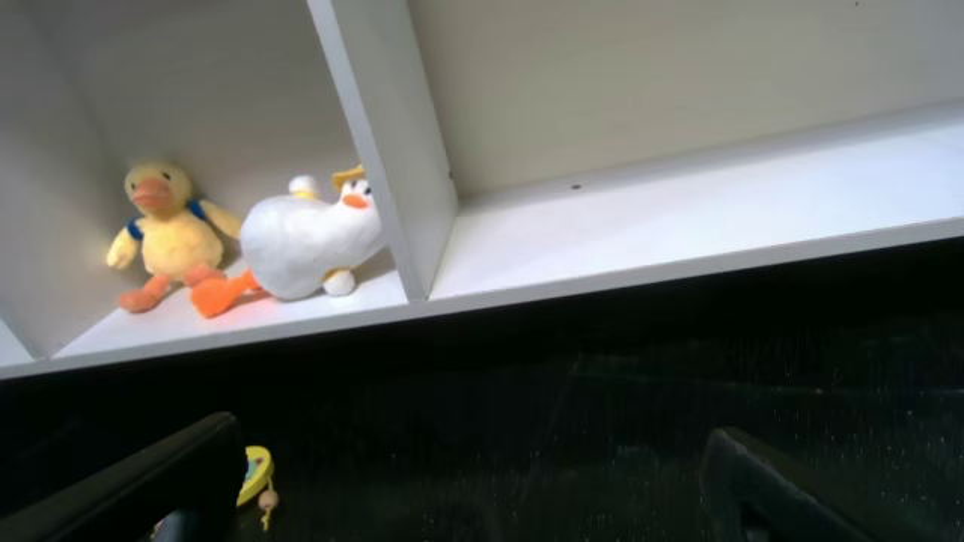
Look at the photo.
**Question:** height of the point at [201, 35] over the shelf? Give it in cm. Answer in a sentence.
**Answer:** The point at [201, 35] is 19.1 cm above the shelf.

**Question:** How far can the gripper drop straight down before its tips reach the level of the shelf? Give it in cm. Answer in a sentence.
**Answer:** To bring its tips level with the shelf, the hand must descend 8.2 cm.

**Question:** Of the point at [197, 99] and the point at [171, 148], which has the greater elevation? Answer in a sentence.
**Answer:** The one that's higher is the point at [197, 99].

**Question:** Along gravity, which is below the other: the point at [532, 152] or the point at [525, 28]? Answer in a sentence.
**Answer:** The one that's lower is the point at [532, 152].

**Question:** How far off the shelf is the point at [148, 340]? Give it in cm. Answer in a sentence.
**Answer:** Measured up from the shelf, the point at [148, 340] is at 0.0 cm.

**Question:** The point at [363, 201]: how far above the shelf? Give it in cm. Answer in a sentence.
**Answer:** Measured up from the shelf, the point at [363, 201] is at 6.0 cm.

